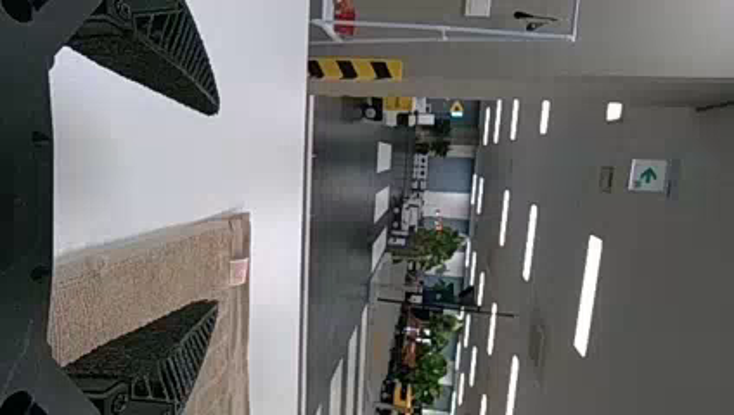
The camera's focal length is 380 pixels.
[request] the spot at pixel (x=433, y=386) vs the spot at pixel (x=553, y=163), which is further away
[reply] spot at pixel (x=433, y=386)
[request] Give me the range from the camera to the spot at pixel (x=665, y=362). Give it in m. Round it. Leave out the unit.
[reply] 2.6
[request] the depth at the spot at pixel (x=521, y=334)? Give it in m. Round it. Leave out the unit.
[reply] 6.4
